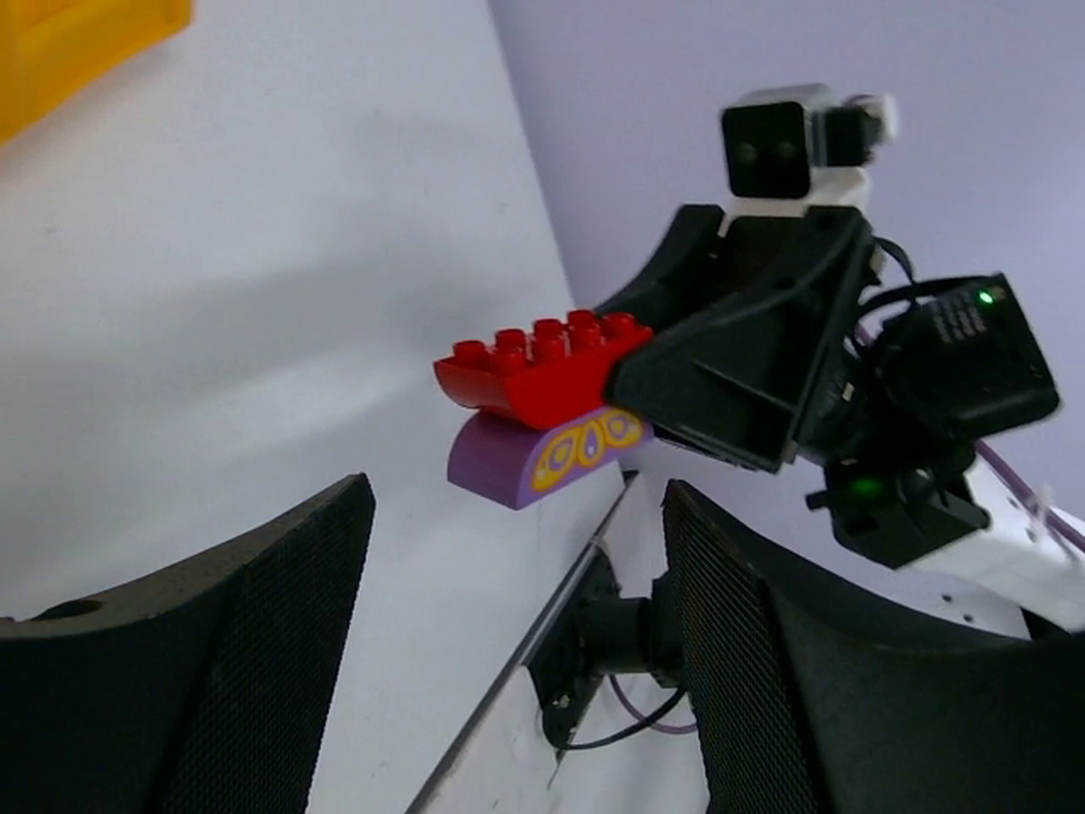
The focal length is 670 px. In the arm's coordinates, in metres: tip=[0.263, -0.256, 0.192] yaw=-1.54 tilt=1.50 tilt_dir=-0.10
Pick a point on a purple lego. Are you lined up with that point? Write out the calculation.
Purple lego: pixel (506, 462)
Where the gripper would land if lowered vertically: (42, 587)
Error right in the picture ≈ 0.024 m
Error up in the picture ≈ 0.021 m
Picture right, in the arm's axes = (cos(yaw), sin(yaw)) = (cos(-1.54), sin(-1.54)) = (0.031, -1.000)
Picture up, in the arm's axes = (-sin(yaw), cos(yaw)) = (1.000, 0.031)
Move = error right × picture right + error up × picture up = 0.024 × (0.031, -1.000) + 0.021 × (1.000, 0.031) = (0.022, -0.023) m
Goal = tip + move = (0.263, -0.256) + (0.022, -0.023) = (0.285, -0.279) m
Length of the move = √(0.022² + (-0.023)²) = 0.032 m
Lined up (within 0.02 m)? 0.032 ≥ 0.02, so no
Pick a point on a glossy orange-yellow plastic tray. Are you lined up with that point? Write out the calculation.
Glossy orange-yellow plastic tray: pixel (58, 43)
Where the gripper would land if lowered vertically: (42, 587)
Error right in the picture ≈ -0.084 m (measured parallel to the ground, though from here the point appears right of the landing spot)
Error up in the picture ≈ 0.155 m
Picture right, in the arm's axes = (cos(yaw), sin(yaw)) = (cos(-1.54), sin(-1.54)) = (0.031, -1.000)
Picture up, in the arm's axes = (-sin(yaw), cos(yaw)) = (1.000, 0.031)
Move = error right × picture right + error up × picture up = -0.084 × (0.031, -1.000) + 0.155 × (1.000, 0.031) = (0.152, 0.089) m
Goal = tip + move = (0.263, -0.256) + (0.152, 0.089) = (0.415, -0.167) m
Length of the move = √(0.152² + 0.089²) = 0.176 m
Lined up (within 0.02 m)? 0.176 ≥ 0.02, so no
